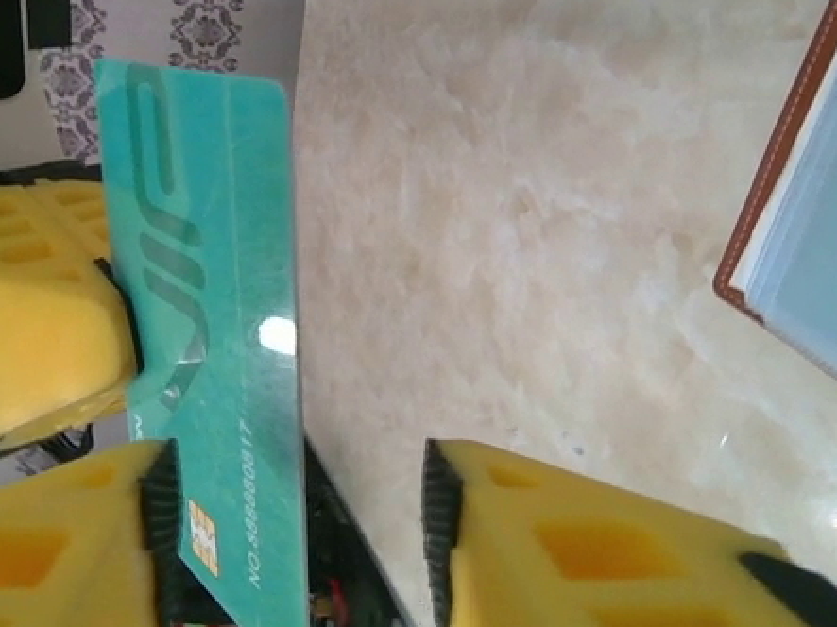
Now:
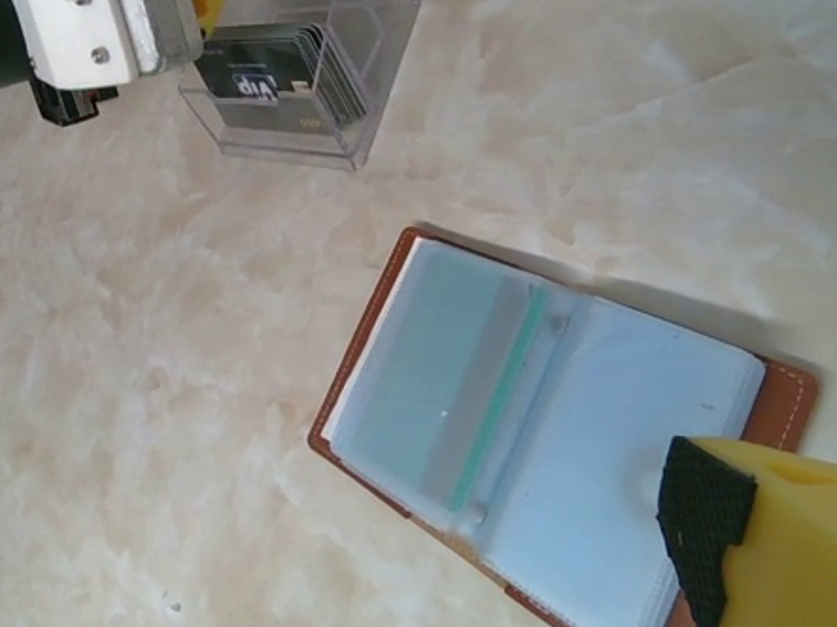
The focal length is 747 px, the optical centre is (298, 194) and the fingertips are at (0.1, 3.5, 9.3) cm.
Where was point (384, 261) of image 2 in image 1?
[814, 21]
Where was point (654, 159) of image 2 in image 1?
out of view
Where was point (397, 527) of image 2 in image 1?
out of view
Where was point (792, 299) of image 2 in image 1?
out of view
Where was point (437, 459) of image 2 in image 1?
out of view
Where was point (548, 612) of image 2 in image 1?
out of view
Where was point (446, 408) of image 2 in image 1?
out of view
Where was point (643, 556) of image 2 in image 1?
out of view
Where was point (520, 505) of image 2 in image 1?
out of view
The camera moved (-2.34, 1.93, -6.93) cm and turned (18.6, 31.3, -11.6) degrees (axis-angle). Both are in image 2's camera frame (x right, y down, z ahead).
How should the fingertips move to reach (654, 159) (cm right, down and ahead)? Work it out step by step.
In image 1: out of view, so can't triangulate
Depth ~ 27.2 cm
Right of the camera = (x - centre x) * depth / focal length = (654 - 298) * 27.2 / 747 = 13.0 cm
Down from the camera = (y - centre y) * depth / focal length = (159 - 194) * 27.2 / 747 = -1.3 cm
Offset = (right, down, depth) - fingertips = (13.0, -1.3, 27.2) - (0.1, 3.5, 9.3) = (12.9, -4.8, 17.9) cm
Between the fingers? no
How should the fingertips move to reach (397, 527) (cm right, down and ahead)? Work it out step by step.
In image 1: out of view, so can't triangulate
Depth ~ 28.1 cm
Right of the camera = (x - centre x) * depth / focal length = (397 - 298) * 28.1 / 747 = 3.7 cm
Down from the camera = (y - centre y) * depth / focal length = (527 - 194) * 28.1 / 747 = 12.5 cm
Offset = (right, down, depth) - fingertips = (3.7, 12.5, 28.1) - (0.1, 3.5, 9.3) = (3.6, 9.0, 18.8) cm
Between the fingers? no
